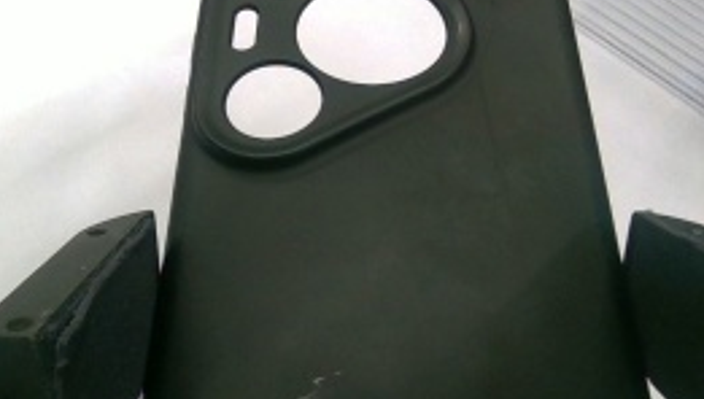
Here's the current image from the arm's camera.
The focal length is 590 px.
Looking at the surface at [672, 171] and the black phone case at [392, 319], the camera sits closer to the black phone case at [392, 319].
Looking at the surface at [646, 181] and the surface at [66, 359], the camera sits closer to the surface at [66, 359].
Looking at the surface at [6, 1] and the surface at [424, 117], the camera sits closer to the surface at [424, 117].
